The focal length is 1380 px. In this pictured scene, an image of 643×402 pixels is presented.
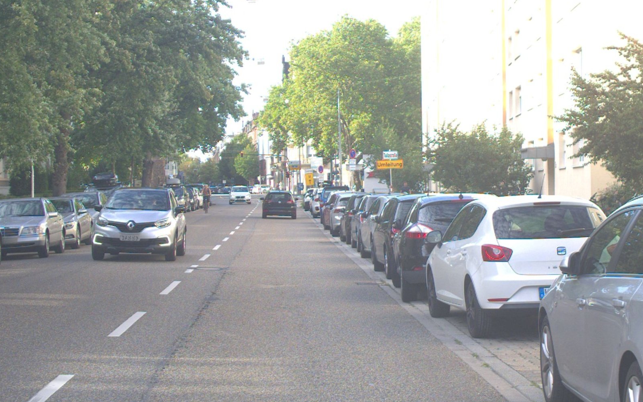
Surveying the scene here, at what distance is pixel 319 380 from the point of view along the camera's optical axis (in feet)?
36.6

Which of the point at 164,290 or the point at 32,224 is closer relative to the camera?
the point at 164,290

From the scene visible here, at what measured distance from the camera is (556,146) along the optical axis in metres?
54.0

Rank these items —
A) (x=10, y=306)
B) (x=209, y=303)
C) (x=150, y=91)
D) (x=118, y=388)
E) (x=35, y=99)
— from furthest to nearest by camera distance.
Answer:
(x=150, y=91) > (x=35, y=99) > (x=209, y=303) > (x=10, y=306) > (x=118, y=388)

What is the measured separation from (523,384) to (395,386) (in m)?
1.02

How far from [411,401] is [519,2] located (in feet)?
207

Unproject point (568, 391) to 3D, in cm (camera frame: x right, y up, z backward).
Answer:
(162, -124, -907)

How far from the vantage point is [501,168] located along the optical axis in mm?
58515

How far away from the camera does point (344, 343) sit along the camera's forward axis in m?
13.9

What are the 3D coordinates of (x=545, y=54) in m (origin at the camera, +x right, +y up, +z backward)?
(9.84, 6.37, -60.72)

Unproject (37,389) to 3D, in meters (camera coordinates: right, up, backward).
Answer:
(-2.13, -1.40, -10.37)

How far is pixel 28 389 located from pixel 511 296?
5.28 meters

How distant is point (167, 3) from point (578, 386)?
6487 cm

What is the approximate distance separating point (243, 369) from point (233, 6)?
59674 mm

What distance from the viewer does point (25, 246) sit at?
31527 mm

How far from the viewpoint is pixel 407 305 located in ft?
60.8

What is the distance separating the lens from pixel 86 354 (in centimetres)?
1262

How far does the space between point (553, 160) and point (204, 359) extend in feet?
158

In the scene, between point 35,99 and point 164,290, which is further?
point 35,99

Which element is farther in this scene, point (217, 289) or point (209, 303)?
point (217, 289)

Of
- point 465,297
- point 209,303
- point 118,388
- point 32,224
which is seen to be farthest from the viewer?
point 32,224

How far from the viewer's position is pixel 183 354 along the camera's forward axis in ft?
42.3

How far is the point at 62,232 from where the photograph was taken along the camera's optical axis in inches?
1241
